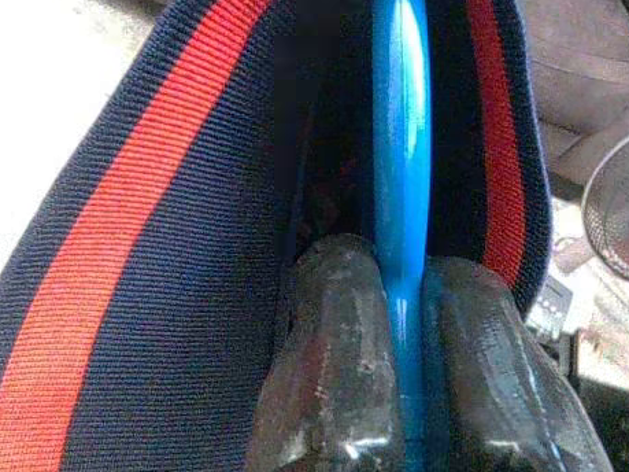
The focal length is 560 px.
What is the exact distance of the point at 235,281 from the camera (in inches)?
4.45

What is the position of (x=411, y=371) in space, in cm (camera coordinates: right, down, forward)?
(1.4, 2.0, 8.3)

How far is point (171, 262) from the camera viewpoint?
0.102 meters

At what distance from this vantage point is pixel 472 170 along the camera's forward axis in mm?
101

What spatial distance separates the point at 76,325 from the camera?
0.320 feet

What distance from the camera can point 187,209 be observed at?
0.099 metres

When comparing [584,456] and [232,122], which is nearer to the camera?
[584,456]

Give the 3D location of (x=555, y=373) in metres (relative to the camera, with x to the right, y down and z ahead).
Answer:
(0.029, 0.016, 0.065)

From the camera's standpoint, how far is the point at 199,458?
0.395 feet

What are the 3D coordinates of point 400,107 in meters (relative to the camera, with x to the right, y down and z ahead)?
(0.013, -0.019, 0.082)

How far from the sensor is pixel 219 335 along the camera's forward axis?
0.115m

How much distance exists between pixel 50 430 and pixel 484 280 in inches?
3.13

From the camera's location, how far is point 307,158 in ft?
0.370

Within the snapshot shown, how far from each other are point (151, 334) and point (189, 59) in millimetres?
51

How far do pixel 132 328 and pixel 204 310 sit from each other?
1.4cm

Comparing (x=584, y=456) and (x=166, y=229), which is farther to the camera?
(x=166, y=229)

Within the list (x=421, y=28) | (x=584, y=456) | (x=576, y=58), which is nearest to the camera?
(x=584, y=456)

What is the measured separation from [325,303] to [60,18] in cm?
123.1

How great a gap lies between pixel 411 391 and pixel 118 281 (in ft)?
0.175

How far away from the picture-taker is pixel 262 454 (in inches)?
2.39

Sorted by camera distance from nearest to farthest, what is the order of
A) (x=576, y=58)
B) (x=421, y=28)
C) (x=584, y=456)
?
(x=584, y=456)
(x=421, y=28)
(x=576, y=58)

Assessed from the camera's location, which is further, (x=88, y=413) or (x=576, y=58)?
(x=576, y=58)

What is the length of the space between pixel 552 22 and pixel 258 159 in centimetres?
74.6
